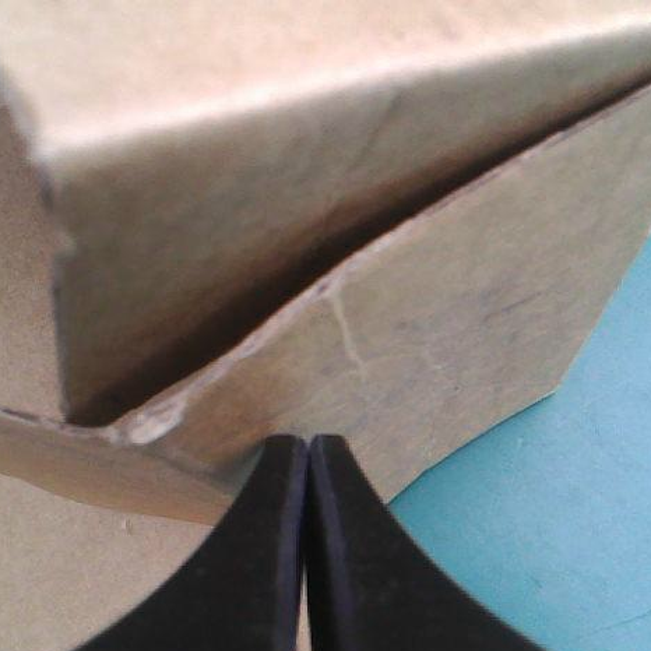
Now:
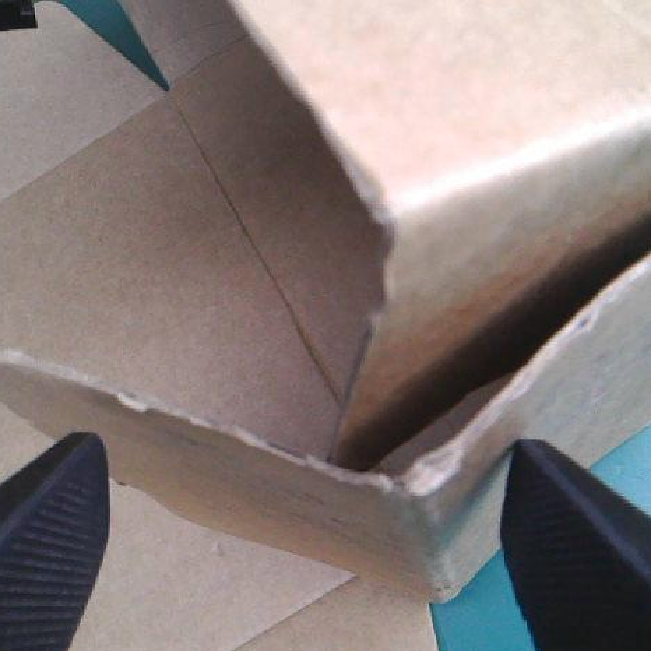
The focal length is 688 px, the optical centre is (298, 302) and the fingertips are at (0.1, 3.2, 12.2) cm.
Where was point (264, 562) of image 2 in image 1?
[175, 537]
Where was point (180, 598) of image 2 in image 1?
[87, 576]
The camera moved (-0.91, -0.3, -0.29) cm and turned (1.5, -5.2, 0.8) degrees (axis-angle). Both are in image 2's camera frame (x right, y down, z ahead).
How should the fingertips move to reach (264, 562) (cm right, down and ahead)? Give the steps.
Same point in image 1: (175, 537)
Lens distortion: small
Corrected for the turn = (175, 537) rotated by (-1.5, 5.2, -0.8) degrees = (241, 556)
Shift in x = 241 − 264 = -23 px
Pixels from centre = 241 − 298 = -57 px
Depth = (focal length × move right − pixels from centre × move ahead) / shift = (688 × (-0.91) − (-57) × (-0.29)) / (-23) = (-626.08 − 16.53) / (-23) = -642.61 / (-23) = 27.9 cm
Right of the camera = (x − centre x) × depth / focal length = (264 − 298) × 27.9 / 688 = -1.4 cm
Down from the camera = (y − centre y) × depth / focal length = (562 − 302) × 27.9 / 688 = 10.5 cm
From the fingertips = (right, down, depth) − fingertips = (-1.4, 10.5, 27.9) − (0.1, 3.2, 12.2) = (-1.5, 7.3, 15.7) cm
Would closing now pinch that exact spot? no
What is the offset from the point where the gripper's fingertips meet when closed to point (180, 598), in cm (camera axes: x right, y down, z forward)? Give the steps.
Same point in image 1: (87, 576)
Lens distortion: small
Corrected for the turn = (87, 576) rotated by (-1.5, 5.2, -0.8) degrees = (156, 593)
Shift in x = 156 − 180 = -24 px
Pixels from centre = 156 − 298 = -142 px
Depth = (focal length × move right − pixels from centre × move ahead) / shift = (688 × (-0.91) − (-142) × (-0.29)) / (-24) = (-626.08 − 41.18) / (-24) = -667.26 / (-24) = 27.8 cm
Right of the camera ≈ -4.7 cm
Down from the camera ≈ 11.8 cm
From the fingertips = (right, down, depth) − fingertips = (-4.7, 11.8, 27.8) − (0.1, 3.2, 12.2) = (-4.8, 8.6, 15.6) cm
Would closing now pinch that exact spot? no
